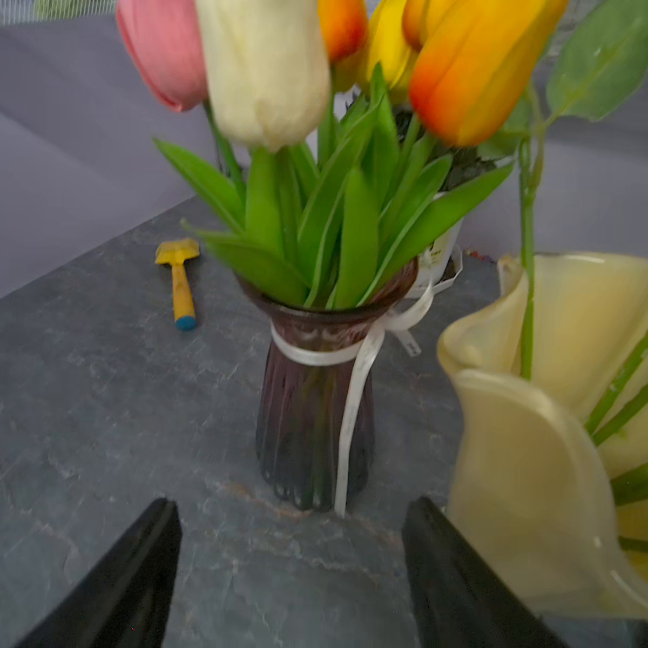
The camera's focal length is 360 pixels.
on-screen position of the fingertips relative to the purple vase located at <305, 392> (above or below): below
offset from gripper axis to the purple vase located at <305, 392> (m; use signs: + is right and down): +0.009, +0.047
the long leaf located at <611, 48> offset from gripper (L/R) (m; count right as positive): +0.120
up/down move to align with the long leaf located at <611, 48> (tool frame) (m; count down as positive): -0.111
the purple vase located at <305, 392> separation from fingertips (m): 0.121
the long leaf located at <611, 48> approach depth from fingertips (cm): 10.2
